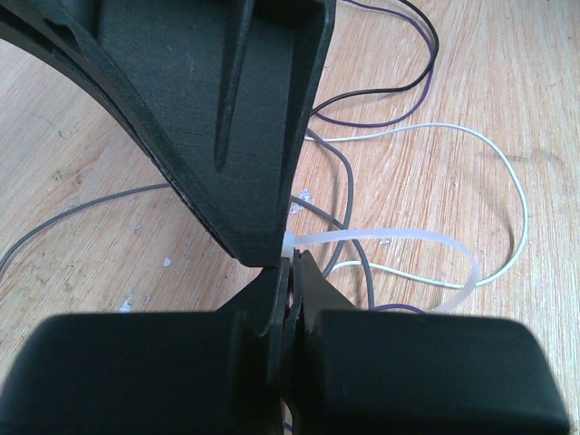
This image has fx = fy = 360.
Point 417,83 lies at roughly 9in from the camera.
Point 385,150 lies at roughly 8in from the camera.
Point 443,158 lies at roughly 8in from the camera.
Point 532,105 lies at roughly 8in from the camera.
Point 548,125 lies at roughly 8in from the camera.
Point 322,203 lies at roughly 8in from the camera.
